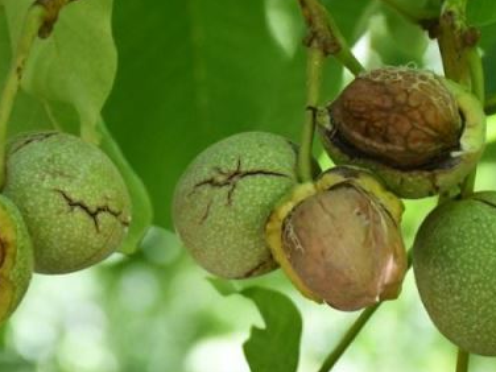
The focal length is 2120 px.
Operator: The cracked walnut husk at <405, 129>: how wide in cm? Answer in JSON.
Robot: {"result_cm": 4.5}
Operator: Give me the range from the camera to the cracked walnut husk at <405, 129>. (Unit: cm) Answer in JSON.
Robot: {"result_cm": 56.4}
